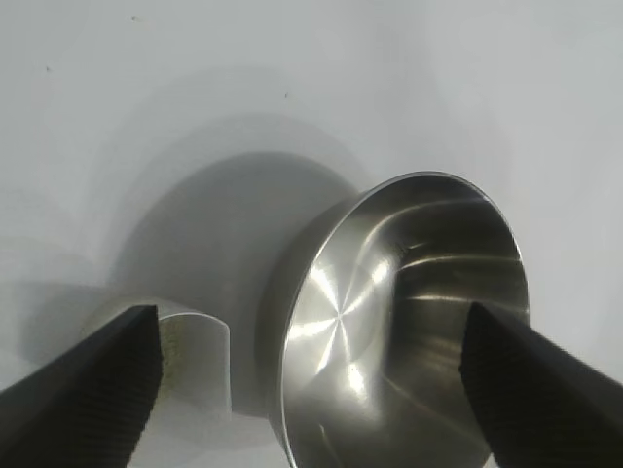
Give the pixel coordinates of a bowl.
(x=409, y=322)

